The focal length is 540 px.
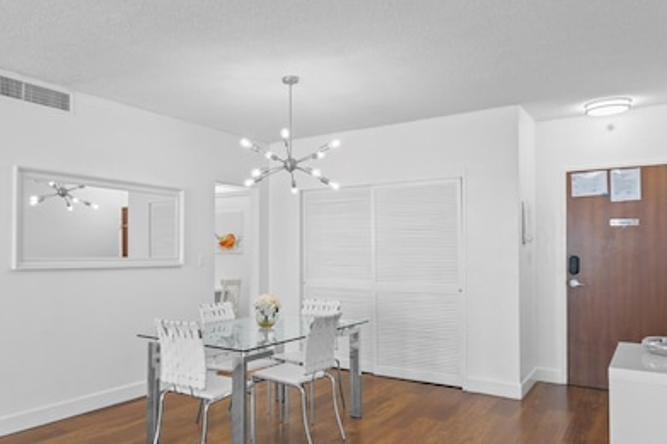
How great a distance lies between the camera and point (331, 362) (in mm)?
3904

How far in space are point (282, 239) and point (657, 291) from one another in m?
3.73

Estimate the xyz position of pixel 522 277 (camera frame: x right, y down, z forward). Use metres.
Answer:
(1.72, 0.52, 5.28)

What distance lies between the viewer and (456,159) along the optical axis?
214 inches

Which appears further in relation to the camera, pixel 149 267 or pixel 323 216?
pixel 323 216

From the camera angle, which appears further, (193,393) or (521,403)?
(521,403)

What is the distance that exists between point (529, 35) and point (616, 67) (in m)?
1.04

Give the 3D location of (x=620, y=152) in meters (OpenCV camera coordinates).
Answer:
(2.64, -0.64, 5.48)

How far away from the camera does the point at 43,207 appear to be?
154 inches

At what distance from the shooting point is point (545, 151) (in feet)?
19.1

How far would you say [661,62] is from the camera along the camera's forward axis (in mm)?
4109

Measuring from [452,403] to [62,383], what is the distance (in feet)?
10.7

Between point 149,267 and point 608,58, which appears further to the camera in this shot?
point 149,267

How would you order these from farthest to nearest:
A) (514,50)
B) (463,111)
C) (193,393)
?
1. (463,111)
2. (514,50)
3. (193,393)

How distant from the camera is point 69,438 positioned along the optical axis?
142 inches

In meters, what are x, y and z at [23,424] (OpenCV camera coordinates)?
(-2.29, 1.49, 3.71)

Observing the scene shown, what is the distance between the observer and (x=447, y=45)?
3617 millimetres

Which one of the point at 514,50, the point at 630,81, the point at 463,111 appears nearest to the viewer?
the point at 514,50

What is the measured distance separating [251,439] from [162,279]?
1922 mm

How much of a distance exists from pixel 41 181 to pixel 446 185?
367 centimetres

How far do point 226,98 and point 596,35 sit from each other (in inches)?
106

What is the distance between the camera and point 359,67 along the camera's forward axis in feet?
13.0

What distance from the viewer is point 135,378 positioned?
463 cm
